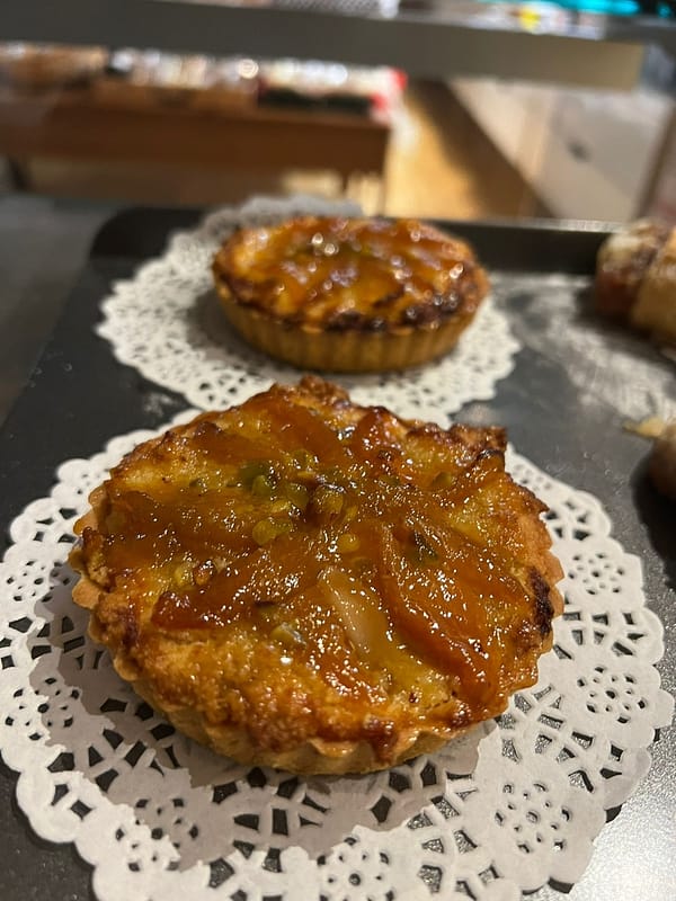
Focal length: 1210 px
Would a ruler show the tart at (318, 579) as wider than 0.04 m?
yes

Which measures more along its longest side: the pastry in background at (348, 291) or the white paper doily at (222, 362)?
the white paper doily

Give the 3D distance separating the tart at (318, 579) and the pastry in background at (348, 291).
approximately 0.143 m

